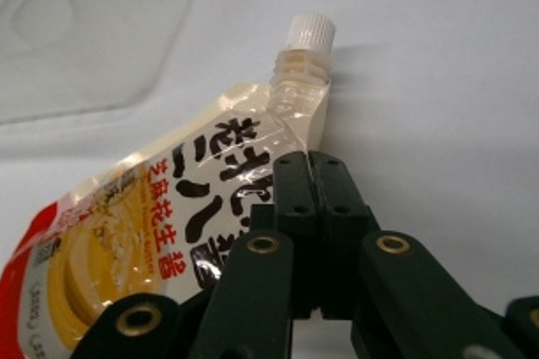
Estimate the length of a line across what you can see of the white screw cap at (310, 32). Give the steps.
Actual size ≈ 1.5 cm
Edge pixels: (292, 29), (333, 36)
Size in the image = √((333 - 292)² + (36 - 29)²) = 42 px
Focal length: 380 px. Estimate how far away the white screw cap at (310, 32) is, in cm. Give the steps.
Depth = focal length · actual size / size in the image = 380 · 1.5 / 42 = 13.6 cm
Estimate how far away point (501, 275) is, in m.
0.101
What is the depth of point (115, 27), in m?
0.181
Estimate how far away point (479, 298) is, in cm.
10.1
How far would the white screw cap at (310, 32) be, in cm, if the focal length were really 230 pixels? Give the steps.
Depth = focal length · actual size / size in the image = 230 · 1.5 / 42 = 8.2 cm
